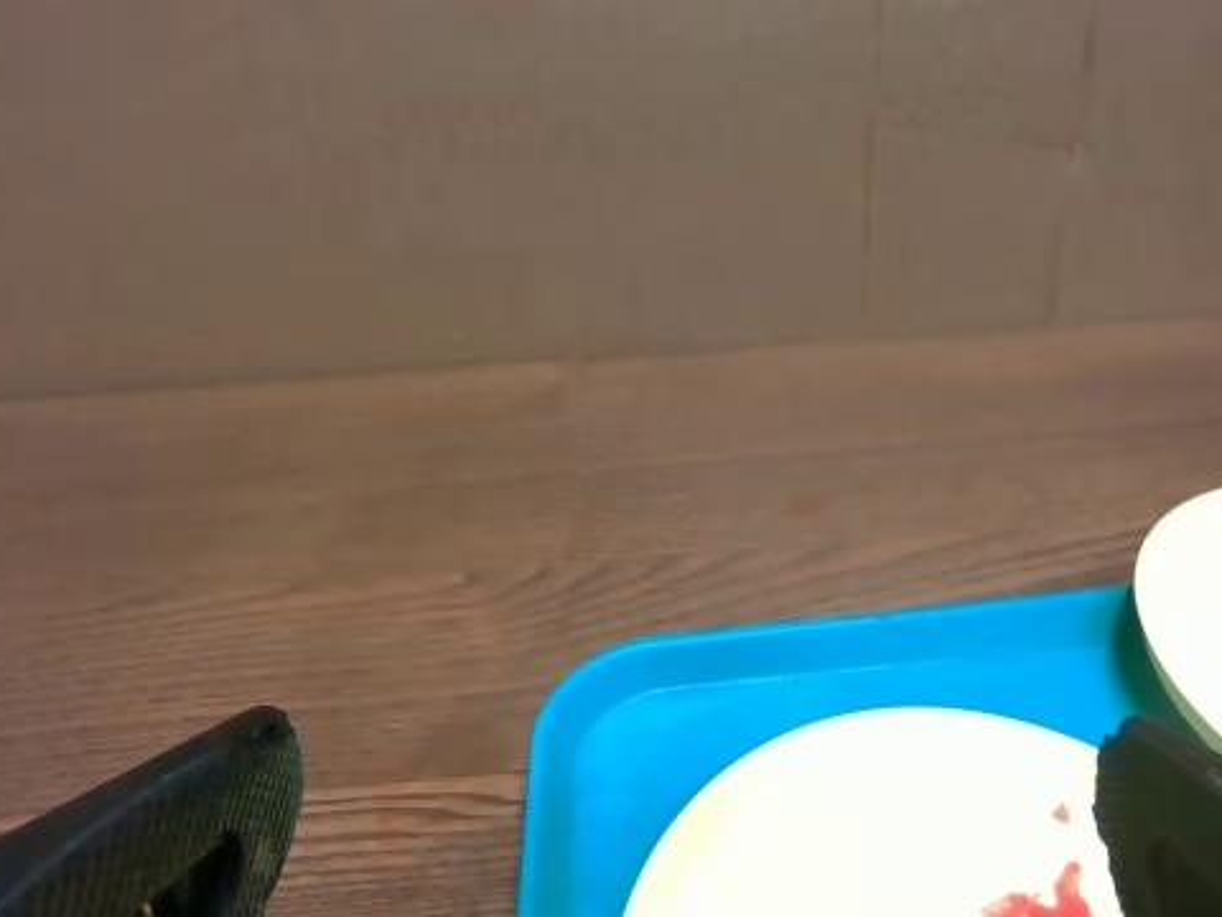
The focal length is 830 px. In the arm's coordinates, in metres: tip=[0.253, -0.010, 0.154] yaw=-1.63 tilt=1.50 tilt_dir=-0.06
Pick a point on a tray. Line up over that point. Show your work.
Tray: pixel (645, 701)
Spot straight below the gripper: below the picture
Gap right in the picture ≈ -0.027 m
Gap up in the picture ≈ 0.166 m
Picture right, in the arm's axes = (cos(yaw), sin(yaw)) = (cos(-1.63), sin(-1.63)) = (-0.059, -0.998)
Picture up, in the arm's axes = (-sin(yaw), cos(yaw)) = (0.998, -0.059)
Move = gap right · picture right + gap up · picture up = -0.027 · (-0.059, -0.998) + 0.166 · (0.998, -0.059) = (0.167, 0.017) m
New position = tip + move = (0.253, -0.010) + (0.167, 0.017) = (0.420, 0.007) m
Length of the move = √(0.167² + 0.017²) = 0.168 m
Already lined up (within 0.02 m)? 0.168 ≥ 0.02, so no
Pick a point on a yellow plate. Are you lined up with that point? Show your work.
Yellow plate: pixel (864, 821)
Spot straight below the gripper: below the picture
Gap right in the picture ≈ 0.048 m
Gap up in the picture ≈ 0.108 m
Picture right, in the arm's axes = (cos(yaw), sin(yaw)) = (cos(-1.63), sin(-1.63)) = (-0.059, -0.998)
Picture up, in the arm's axes = (-sin(yaw), cos(yaw)) = (0.998, -0.059)
Move = gap right · picture right + gap up · picture up = 0.048 · (-0.059, -0.998) + 0.108 · (0.998, -0.059) = (0.105, -0.054) m
New position = tip + move = (0.253, -0.010) + (0.105, -0.054) = (0.358, -0.064) m
Length of the move = √(0.105² + (-0.054)²) = 0.118 m
Lined up (within 0.02 m)? 0.118 ≥ 0.02, so no
